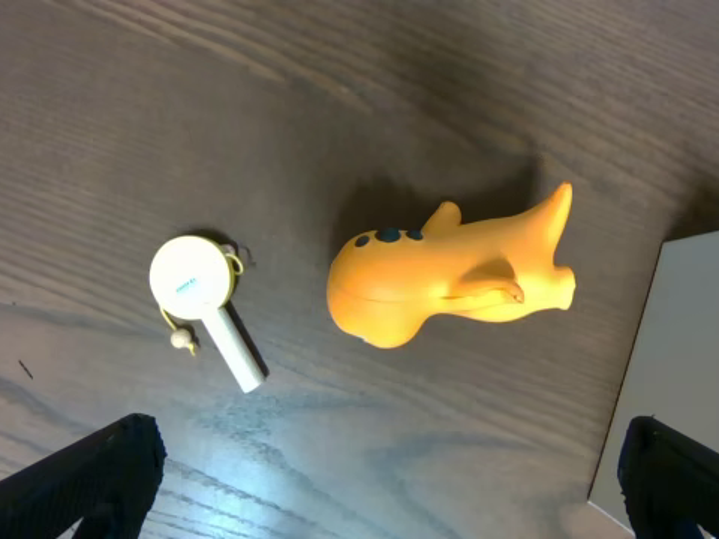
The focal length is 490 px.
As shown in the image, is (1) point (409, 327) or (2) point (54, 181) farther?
(2) point (54, 181)

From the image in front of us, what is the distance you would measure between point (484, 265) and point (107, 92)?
260 millimetres

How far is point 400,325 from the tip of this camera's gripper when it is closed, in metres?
0.169

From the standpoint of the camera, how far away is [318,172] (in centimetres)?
32.1

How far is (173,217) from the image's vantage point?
0.313 meters

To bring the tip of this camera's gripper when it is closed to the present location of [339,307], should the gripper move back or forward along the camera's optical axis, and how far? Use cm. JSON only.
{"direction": "forward", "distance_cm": 17.1}

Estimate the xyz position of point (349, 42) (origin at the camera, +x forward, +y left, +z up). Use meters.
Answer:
(0.330, 0.006, 0.154)

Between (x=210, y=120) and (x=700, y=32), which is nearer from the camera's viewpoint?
(x=210, y=120)

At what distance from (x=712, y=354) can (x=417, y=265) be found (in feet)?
0.542

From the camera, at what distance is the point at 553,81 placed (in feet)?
1.105

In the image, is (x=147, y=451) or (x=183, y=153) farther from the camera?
(x=183, y=153)

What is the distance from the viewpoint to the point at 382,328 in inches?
10.37

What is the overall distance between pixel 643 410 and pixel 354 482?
7.28 inches

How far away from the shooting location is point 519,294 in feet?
0.779

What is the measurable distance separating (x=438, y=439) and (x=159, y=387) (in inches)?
6.98

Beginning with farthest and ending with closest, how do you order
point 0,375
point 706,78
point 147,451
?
1. point 706,78
2. point 0,375
3. point 147,451

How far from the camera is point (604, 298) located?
1.069 ft

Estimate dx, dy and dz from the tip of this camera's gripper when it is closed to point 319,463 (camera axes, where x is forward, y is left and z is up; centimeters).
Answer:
(21.0, 2.8, -8.8)

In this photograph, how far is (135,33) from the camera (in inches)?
12.66

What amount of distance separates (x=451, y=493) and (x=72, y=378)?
0.805ft

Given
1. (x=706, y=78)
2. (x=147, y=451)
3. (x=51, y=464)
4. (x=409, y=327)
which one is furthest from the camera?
(x=706, y=78)

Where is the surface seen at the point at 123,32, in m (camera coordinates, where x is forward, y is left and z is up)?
(0.321, 0.153, 0.154)

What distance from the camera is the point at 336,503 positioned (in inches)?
11.97

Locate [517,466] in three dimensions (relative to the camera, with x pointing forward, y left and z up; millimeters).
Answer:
(313, -104, -129)

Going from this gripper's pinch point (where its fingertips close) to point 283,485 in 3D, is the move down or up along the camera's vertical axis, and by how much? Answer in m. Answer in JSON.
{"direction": "down", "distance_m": 0.100}

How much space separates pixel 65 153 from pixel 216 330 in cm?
14.8

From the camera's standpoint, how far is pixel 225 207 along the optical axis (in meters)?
0.315
